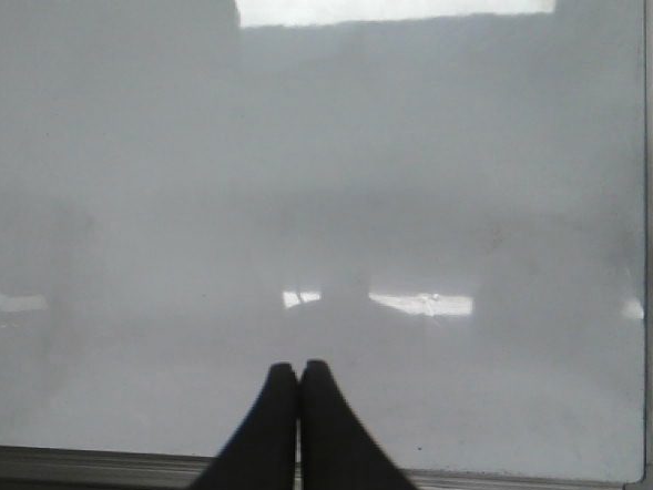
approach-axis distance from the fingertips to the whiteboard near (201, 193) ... 20 cm
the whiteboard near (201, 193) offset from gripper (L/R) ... left: 6 cm
